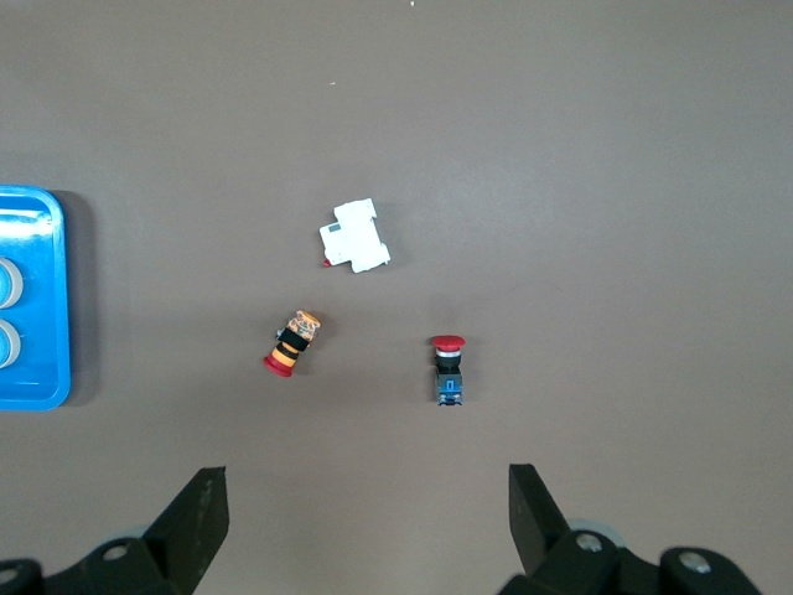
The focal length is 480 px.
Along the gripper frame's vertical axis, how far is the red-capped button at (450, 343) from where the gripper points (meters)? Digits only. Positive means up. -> -0.037
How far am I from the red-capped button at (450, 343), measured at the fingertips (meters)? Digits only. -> 0.398
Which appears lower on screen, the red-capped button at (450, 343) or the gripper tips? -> the gripper tips
